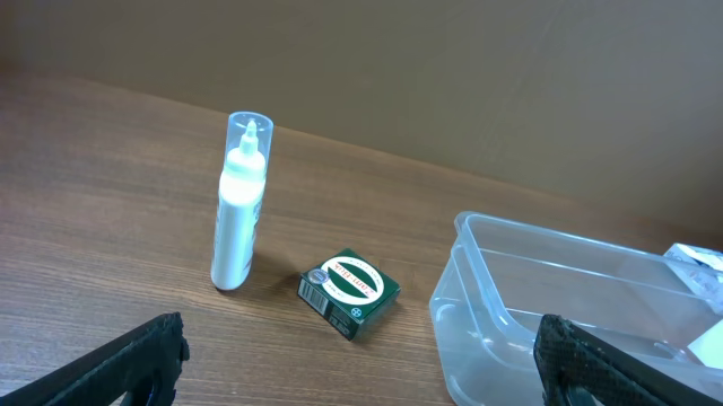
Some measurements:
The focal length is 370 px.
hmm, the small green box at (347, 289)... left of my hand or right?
I'm going with left.
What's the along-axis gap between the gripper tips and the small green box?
Something like 6.6 inches.
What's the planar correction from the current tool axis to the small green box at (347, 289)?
Move the gripper 0.5 inches to the left and 4.8 inches down.
